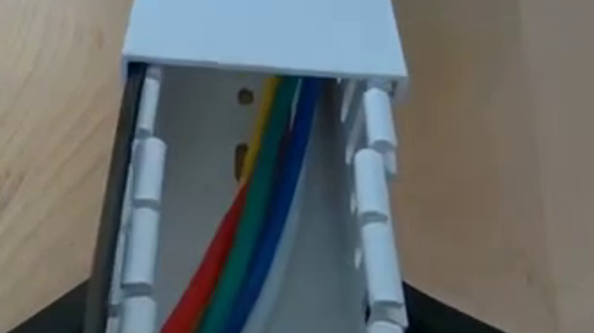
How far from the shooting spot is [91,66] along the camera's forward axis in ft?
0.57

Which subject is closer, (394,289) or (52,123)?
(394,289)

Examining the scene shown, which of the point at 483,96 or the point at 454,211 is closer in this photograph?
the point at 454,211

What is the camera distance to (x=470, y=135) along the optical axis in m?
0.18

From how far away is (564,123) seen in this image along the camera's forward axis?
18.6 cm

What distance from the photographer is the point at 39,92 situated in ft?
0.53

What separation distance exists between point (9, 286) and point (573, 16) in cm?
20.7

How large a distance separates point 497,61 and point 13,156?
0.15 meters

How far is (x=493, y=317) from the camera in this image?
13.8cm

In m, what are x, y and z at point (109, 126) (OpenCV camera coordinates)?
(-0.054, -0.011, 0.158)

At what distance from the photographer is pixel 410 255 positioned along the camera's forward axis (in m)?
0.15

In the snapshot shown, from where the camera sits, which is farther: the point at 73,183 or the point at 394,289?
the point at 73,183

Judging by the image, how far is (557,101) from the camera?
19.3cm

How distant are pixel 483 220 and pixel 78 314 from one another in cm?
11.0

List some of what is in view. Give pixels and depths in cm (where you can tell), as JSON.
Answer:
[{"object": "white slotted rail", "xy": [376, 243], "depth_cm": 8.6}, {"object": "cables", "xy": [226, 296]}]

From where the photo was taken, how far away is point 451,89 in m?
0.19

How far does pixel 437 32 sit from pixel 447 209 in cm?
7.6

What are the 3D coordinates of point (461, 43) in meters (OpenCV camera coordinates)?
(0.053, -0.040, 0.206)
